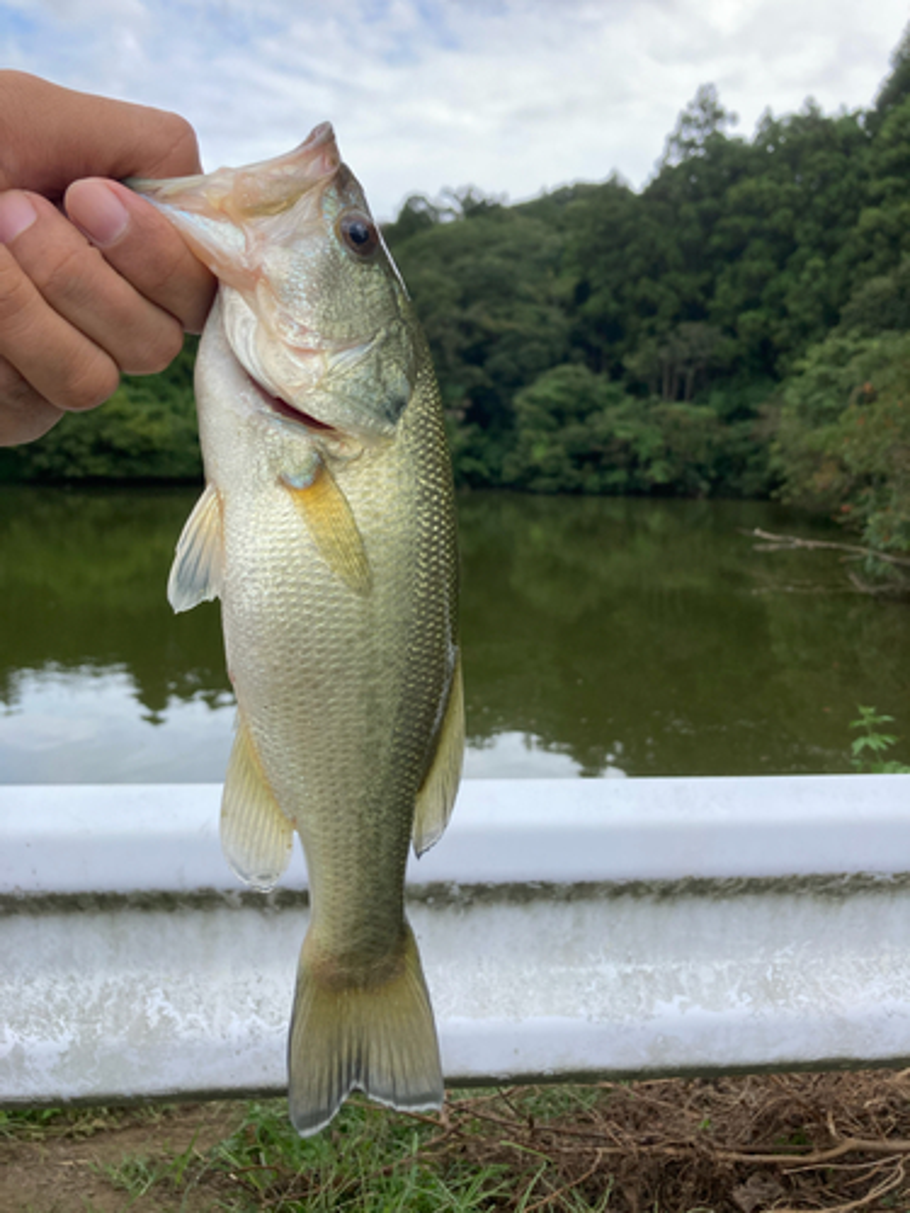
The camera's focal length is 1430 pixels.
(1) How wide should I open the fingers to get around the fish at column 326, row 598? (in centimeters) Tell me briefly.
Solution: About 7.3 centimetres, judging by the image.
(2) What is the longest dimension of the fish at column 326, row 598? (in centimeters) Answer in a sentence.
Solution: I'd guess 24.5 centimetres.
